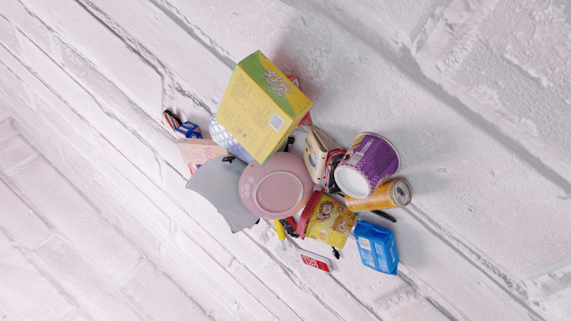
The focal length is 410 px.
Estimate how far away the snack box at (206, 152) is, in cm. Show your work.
Edges: (179, 150), (229, 153)
Physical size ≈ 14.9 cm
Size in the image = √((229 − 179)² + (153 − 150)²) = 50 px
Distance = focal length × physical size / size in the image = 410 × 14.9 / 50 = 122.2 cm
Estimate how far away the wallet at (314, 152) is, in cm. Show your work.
Edges: (310, 127), (320, 184)
Physical size ≈ 13.1 cm
Size in the image = √((320 − 310)² + (184 − 127)²) = 58 px
Distance = focal length × physical size / size in the image = 410 × 13.1 / 58 = 92.6 cm
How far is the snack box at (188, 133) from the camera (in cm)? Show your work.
Edges: (182, 123), (199, 167)
Physical size ≈ 15.3 cm
Size in the image = √((199 − 182)² + (167 − 123)²) = 47 px
Distance = focal length × physical size / size in the image = 410 × 15.3 / 47 = 133.5 cm
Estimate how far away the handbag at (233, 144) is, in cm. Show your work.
Edges: (208, 118), (249, 163)
Physical size ≈ 15.6 cm
Size in the image = √((249 − 208)² + (163 − 118)²) = 61 px
Distance = focal length × physical size / size in the image = 410 × 15.6 / 61 = 104.9 cm
